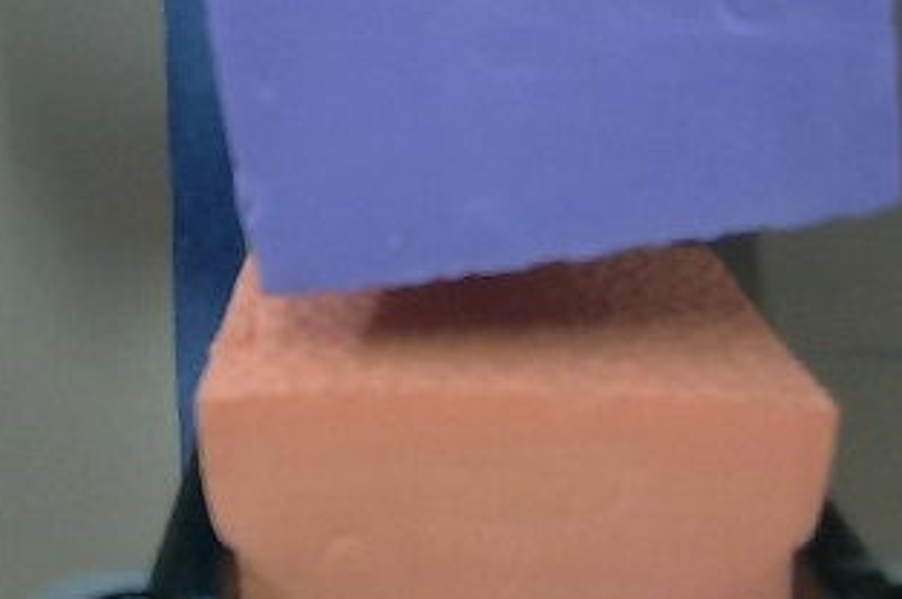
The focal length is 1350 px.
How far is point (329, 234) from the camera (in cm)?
11.7
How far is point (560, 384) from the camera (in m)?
0.118
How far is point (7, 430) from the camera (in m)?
0.192
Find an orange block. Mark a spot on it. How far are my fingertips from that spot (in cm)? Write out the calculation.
Where the fingertips would meet: pixel (492, 495), depth ≈ 15.9 cm
Orange block: pixel (517, 502), depth ≈ 12.0 cm
Forward = object depth − fingertip depth = 12.0 − 15.9 = -3.9 cm
Right of the fingertips ≈ -0.1 cm
Down from the fingertips ≈ -0.9 cm
Straight-line distance = √(forward² + right² + down²) = √((-3.9)² + (-0.1)² + (-0.9)²) = 4.0 cm
